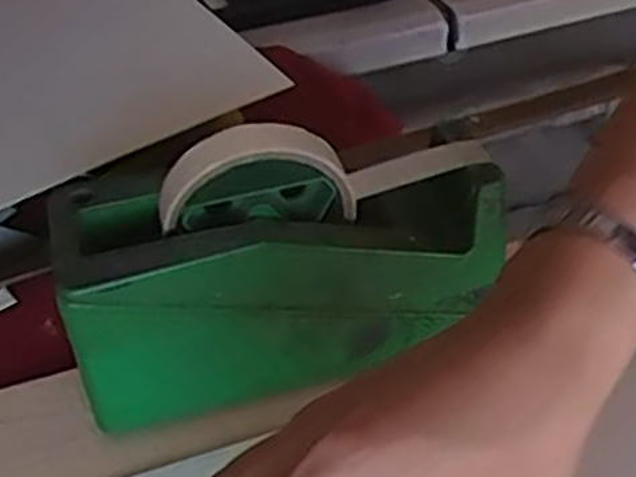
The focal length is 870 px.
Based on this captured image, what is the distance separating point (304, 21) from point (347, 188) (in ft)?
1.32

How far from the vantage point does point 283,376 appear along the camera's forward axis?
40.4 centimetres

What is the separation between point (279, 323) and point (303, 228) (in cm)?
4.3

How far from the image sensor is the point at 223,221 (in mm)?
373

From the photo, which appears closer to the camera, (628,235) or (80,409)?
(628,235)

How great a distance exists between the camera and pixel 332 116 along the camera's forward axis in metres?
0.70

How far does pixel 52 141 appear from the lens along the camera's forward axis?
952 mm

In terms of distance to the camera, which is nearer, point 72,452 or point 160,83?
point 72,452

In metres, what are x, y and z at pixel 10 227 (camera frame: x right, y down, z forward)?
(-0.183, -0.007, 0.525)

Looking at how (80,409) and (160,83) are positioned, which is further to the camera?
(160,83)

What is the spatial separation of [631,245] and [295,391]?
0.18 metres

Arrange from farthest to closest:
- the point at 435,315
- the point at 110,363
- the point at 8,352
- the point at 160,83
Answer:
the point at 160,83, the point at 8,352, the point at 435,315, the point at 110,363

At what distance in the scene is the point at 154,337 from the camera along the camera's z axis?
36.8cm

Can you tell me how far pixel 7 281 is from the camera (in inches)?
19.05

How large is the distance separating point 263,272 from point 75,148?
2.180 feet

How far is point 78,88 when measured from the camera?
0.90m

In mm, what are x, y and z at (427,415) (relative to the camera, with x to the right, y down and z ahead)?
(31, 50, 244)

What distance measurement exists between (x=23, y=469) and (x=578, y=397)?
252mm

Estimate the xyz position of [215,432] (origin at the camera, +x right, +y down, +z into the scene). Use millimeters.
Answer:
(-47, 88, 398)

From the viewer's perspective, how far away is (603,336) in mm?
265

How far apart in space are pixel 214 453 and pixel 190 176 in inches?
4.92

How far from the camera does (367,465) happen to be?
0.786ft

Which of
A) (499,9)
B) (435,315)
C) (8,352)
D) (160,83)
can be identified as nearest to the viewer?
(435,315)
